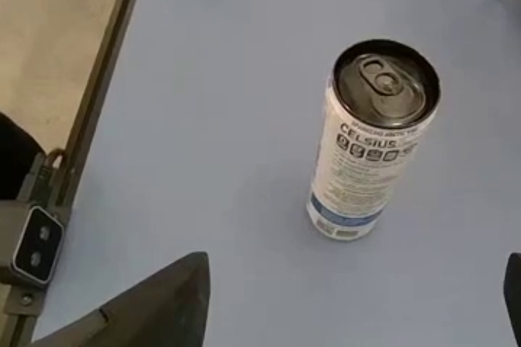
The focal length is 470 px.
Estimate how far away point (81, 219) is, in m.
0.341
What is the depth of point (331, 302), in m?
0.335
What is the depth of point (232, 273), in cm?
33.6
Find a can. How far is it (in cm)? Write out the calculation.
Position in the image: (382, 89)
Edges: (324, 127), (412, 155)
Span in the image = √((412 - 324)² + (155 - 127)²) = 92 px
Real span ≈ 4.8 cm
Distance from the camera = focal length × real span / span in the image = 470 × 4.8 / 92 = 24.5 cm
